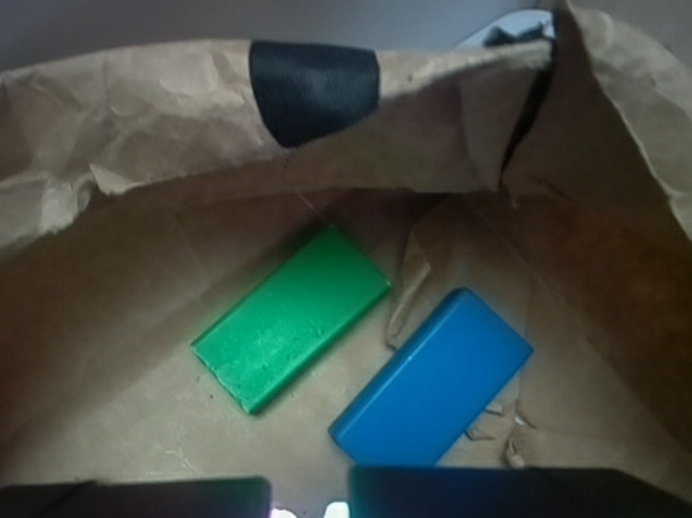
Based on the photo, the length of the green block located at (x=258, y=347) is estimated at 6.0 cm.
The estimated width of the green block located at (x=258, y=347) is 2.9 cm.
